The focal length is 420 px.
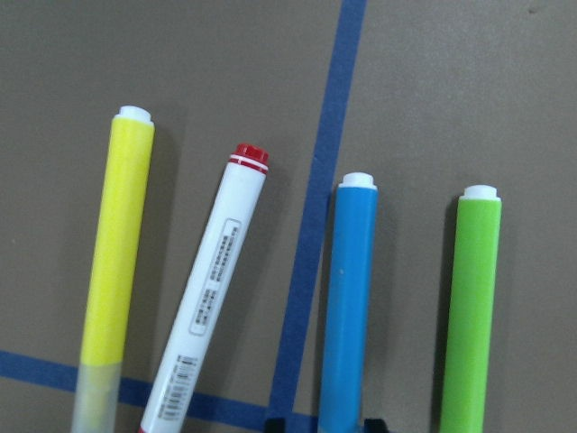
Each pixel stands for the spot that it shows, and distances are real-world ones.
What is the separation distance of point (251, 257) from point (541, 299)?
11.9 centimetres

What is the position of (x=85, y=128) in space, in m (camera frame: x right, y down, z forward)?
(-0.084, -0.036, 0.171)

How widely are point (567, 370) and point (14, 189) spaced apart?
23.6 centimetres

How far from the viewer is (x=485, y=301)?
0.155m

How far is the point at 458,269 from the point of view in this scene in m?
0.160

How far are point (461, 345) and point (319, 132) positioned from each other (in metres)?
0.099

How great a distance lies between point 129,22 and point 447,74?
13.4 cm

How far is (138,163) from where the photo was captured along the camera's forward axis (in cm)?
15.9

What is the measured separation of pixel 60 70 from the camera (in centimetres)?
17.2

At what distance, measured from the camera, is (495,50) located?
6.79 inches

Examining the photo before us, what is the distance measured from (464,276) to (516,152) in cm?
5.7

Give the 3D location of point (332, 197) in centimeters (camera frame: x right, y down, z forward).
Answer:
(1.8, -0.7, 16.9)

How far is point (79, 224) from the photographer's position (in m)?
0.169

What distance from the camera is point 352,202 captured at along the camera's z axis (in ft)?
0.506

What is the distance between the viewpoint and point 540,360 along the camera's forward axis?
0.166 meters

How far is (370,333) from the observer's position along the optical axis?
0.167 meters

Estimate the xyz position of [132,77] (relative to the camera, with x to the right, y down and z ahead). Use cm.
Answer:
(-6.5, -5.7, 17.2)

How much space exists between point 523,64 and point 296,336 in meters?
0.146
